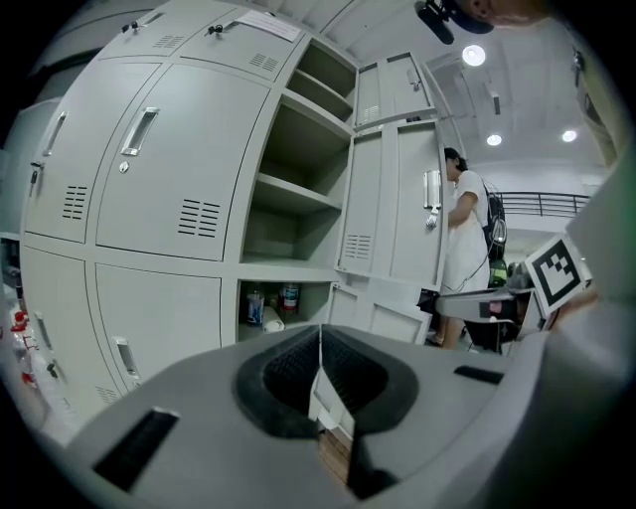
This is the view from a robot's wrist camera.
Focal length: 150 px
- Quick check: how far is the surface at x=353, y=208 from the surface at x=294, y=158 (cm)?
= 41.1
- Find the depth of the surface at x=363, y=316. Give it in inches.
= 12.3
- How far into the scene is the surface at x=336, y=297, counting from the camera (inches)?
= 16.2
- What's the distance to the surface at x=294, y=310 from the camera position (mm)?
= 607
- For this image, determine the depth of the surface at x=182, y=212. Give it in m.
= 0.199
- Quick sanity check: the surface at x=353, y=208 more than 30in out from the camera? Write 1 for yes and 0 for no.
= 0
